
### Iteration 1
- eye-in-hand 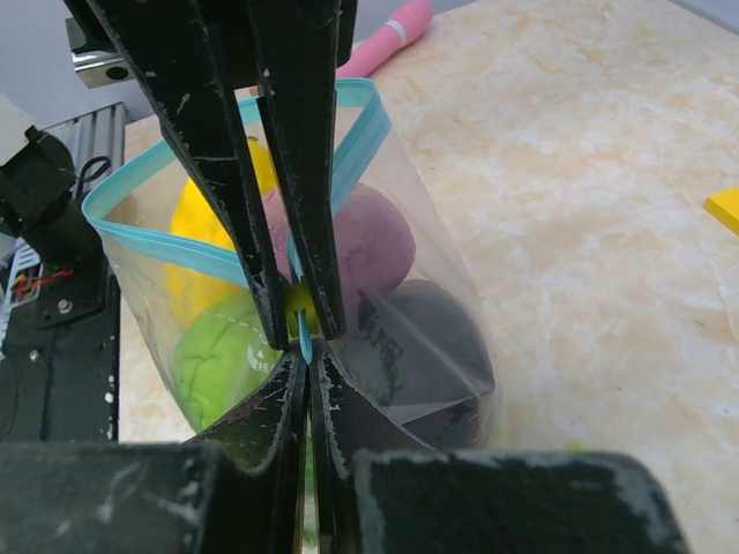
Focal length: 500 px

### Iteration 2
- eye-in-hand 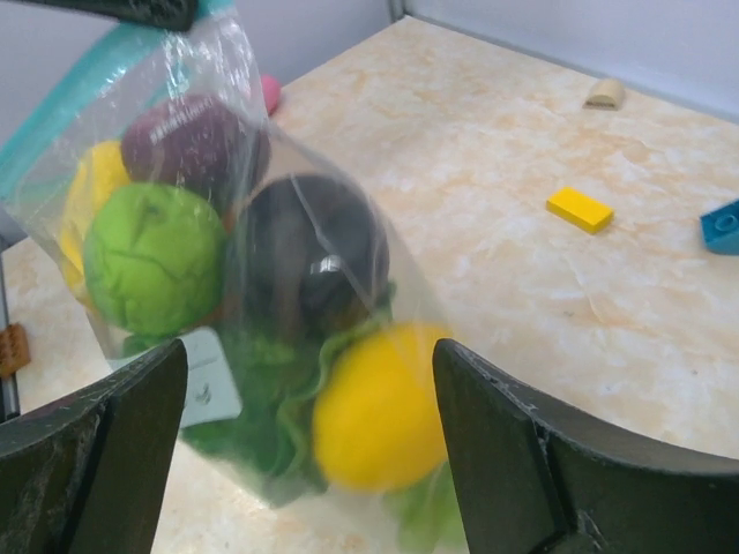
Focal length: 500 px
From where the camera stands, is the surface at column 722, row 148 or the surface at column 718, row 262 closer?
It looks like the surface at column 718, row 262 is nearer.

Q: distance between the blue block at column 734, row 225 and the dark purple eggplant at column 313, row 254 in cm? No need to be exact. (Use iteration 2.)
About 36 cm.

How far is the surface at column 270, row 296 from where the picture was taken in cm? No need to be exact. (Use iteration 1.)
The depth is 12 cm.

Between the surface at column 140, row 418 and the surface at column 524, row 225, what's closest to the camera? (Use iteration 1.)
Looks like the surface at column 140, row 418.

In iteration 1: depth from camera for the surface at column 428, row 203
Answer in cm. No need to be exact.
I'd say 48 cm.

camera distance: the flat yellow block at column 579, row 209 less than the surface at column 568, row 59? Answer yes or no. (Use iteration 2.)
yes

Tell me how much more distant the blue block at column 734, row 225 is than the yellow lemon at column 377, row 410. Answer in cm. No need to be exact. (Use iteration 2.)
Around 20 cm deeper.

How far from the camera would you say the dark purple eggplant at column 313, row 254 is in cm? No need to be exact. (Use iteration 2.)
It's roughly 19 cm from the lens.

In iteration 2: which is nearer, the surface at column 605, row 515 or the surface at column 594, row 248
The surface at column 605, row 515.

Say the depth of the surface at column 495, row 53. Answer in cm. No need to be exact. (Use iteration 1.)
Close to 63 cm.

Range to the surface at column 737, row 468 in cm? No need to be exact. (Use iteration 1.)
It's about 31 cm away.

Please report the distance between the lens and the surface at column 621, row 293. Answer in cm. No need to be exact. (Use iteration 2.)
About 40 cm from the camera.

